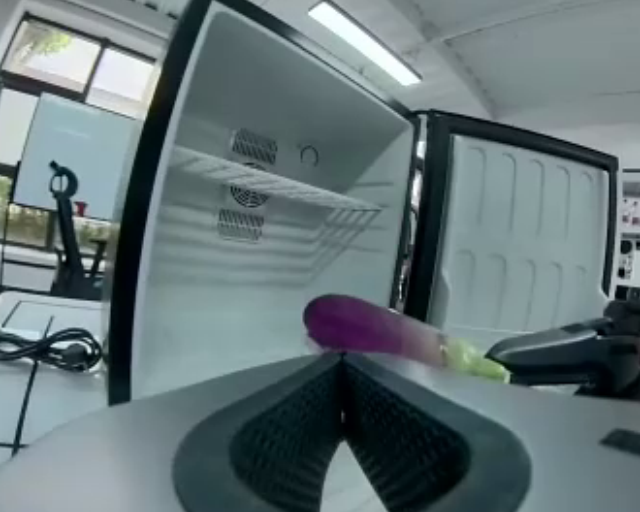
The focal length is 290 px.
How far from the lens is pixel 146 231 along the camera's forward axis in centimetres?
25.1

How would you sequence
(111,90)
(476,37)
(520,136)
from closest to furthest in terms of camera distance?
(520,136)
(476,37)
(111,90)

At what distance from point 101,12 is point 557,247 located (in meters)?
3.78

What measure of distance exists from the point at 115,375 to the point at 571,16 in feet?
9.88

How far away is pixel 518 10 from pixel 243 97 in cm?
247.1

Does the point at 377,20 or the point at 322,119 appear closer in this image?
the point at 322,119

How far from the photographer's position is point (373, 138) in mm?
524

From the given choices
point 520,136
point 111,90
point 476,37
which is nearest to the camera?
point 520,136

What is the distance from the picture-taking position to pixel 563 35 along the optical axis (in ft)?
5.06

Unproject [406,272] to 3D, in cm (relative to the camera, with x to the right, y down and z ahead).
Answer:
(14.6, 3.0, 48.7)

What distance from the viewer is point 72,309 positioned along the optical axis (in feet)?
1.75

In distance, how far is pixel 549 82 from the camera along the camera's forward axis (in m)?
2.20

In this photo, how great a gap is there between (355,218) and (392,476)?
19.72 inches

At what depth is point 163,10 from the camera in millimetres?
2144

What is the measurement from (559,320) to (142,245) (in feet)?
2.13

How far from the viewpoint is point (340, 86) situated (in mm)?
380

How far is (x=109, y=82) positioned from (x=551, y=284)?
3.80 m

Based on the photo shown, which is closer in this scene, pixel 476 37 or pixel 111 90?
pixel 476 37

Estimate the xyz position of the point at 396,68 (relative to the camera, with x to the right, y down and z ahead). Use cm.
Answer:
(65.9, -160.7, 215.4)

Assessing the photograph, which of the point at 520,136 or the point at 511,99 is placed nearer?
the point at 520,136

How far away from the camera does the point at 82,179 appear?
6.785 ft

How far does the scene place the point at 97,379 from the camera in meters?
0.34

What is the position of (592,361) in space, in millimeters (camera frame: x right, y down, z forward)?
(182, 79, 152)
